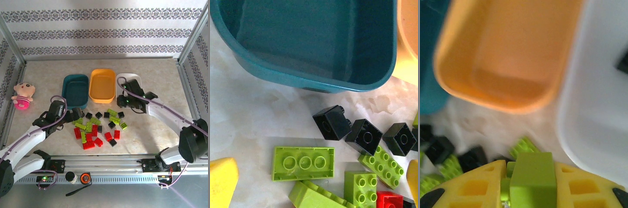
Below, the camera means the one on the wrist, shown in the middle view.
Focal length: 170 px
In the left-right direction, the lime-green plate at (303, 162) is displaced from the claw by 0.019 metres to the left.
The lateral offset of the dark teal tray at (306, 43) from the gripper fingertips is 0.019 metres to the left.
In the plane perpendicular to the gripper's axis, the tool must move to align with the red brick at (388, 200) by 0.078 metres to the right and 0.114 metres down.
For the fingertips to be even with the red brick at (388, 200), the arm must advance 0.060 metres.
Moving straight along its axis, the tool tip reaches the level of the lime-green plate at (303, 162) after 0.059 metres.
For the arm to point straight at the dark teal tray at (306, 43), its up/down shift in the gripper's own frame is 0.050 metres up.
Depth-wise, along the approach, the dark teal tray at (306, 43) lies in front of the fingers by 0.145 metres.
